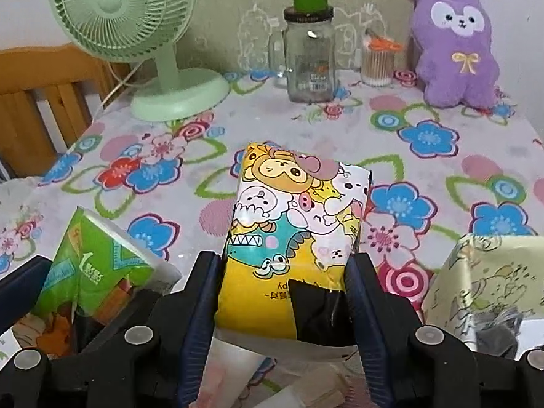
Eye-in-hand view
To make the yellow cartoon tissue pack at pixel x=293, y=232 as far from the camera as the purple plush rabbit at pixel x=456, y=51, which way would the yellow cartoon tissue pack at pixel x=293, y=232 need to move, toward the camera or away from the camera? Return JSON.
Answer:
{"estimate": "away from the camera"}
To make the yellow cartoon tissue pack at pixel x=293, y=232's bounding box enclose the purple plush rabbit at pixel x=456, y=51 as well, do you extend it on the left or right side? Return JSON.
Answer:
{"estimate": "right"}
In a depth map from this camera where larger values mean farther, would the yellow cartoon tissue pack at pixel x=293, y=232 have a larger value than the purple plush rabbit at pixel x=456, y=51? Return JSON.
Answer:
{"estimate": "no"}
In the camera view, does sliding the yellow cartoon tissue pack at pixel x=293, y=232 away from the purple plush rabbit at pixel x=456, y=51 mean moving it right or left? Return JSON.
Answer:
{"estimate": "left"}
